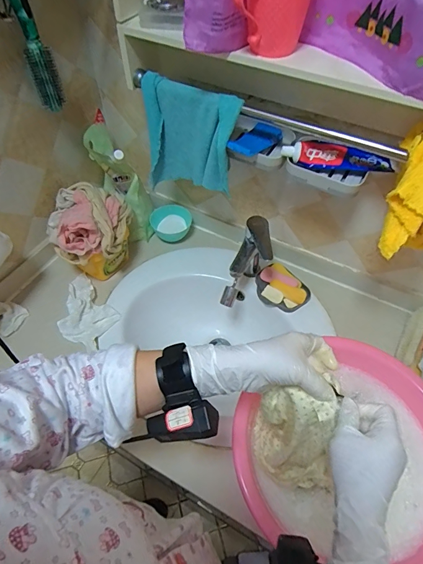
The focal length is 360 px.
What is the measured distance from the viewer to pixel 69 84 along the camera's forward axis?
0.714m

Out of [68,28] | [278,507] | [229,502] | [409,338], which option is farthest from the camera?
[409,338]

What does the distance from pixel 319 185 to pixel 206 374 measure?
376 millimetres

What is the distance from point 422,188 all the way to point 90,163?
0.672 m

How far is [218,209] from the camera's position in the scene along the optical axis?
2.840ft

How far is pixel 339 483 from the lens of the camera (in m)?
0.330

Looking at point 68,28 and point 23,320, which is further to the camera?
point 23,320

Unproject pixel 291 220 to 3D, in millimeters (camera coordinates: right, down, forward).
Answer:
(177, -136, 801)

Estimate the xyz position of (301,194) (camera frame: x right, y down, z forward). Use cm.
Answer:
(18.4, -17.9, 74.0)

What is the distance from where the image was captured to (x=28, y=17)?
0.547m

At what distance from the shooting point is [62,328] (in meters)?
0.738

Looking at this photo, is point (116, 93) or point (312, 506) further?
point (116, 93)

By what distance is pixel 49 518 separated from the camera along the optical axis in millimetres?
249

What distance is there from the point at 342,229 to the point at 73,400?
60.5cm

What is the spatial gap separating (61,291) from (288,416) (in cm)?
58.5

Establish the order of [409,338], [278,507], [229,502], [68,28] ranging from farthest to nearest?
[409,338] > [68,28] > [229,502] > [278,507]

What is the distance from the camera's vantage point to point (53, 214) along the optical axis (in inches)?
28.59

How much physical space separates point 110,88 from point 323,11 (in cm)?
47.4

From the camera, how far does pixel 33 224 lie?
2.568 ft

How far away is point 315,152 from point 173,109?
0.254m

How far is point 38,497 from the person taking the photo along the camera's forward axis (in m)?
0.261

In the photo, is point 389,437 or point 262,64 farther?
point 262,64

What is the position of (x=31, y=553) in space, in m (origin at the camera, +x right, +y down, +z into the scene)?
(-0.112, 0.170, 0.226)
